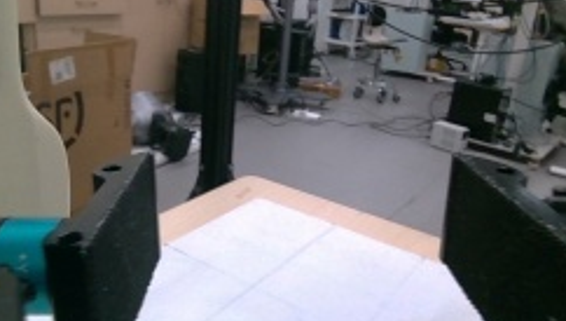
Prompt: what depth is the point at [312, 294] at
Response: approximately 54.5cm

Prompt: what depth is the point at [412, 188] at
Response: approximately 246.7cm

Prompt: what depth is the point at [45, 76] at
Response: approximately 158.8cm

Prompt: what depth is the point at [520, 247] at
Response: approximately 8.2cm

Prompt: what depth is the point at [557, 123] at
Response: approximately 374.7cm

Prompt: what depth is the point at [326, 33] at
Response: approximately 546.9cm

